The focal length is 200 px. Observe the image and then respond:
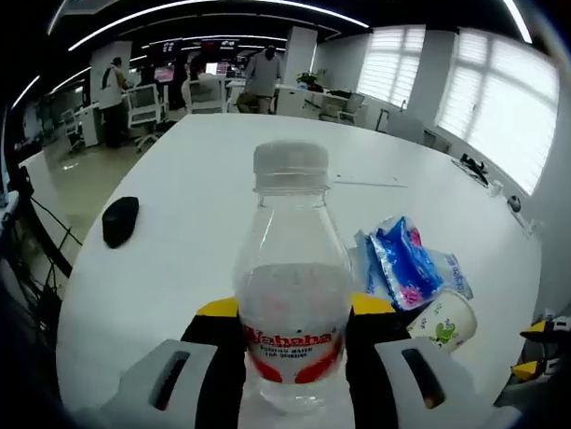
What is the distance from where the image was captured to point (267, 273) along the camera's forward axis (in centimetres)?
6.8

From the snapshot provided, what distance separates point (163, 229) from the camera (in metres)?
0.25

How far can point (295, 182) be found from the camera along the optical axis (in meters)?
0.07

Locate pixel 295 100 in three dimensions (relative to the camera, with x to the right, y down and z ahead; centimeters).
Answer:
(14.0, -176.9, 269.9)

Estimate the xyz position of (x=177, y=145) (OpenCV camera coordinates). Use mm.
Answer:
(-313, -196, 482)

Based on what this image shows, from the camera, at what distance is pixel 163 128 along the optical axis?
2.43 metres

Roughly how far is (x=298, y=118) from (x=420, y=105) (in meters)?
2.71

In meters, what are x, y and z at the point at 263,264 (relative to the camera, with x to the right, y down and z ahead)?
(-0.008, 0.018, 0.069)

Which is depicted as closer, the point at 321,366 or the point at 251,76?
the point at 321,366

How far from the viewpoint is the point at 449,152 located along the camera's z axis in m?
1.83

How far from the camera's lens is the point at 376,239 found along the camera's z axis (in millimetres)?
261

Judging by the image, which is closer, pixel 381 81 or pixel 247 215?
pixel 247 215

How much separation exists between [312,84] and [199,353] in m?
3.72

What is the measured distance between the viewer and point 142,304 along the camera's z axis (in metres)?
0.17

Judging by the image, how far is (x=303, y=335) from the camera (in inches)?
2.64

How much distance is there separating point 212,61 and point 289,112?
1530 mm

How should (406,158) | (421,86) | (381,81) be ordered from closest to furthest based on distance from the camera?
(406,158)
(421,86)
(381,81)

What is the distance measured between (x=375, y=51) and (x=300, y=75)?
1985 mm

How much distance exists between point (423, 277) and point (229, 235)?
0.27m

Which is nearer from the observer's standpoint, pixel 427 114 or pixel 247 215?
pixel 247 215

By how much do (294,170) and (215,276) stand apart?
0.19 metres

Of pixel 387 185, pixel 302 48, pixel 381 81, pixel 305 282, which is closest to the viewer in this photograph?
pixel 305 282

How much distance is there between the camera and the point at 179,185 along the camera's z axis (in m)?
0.34
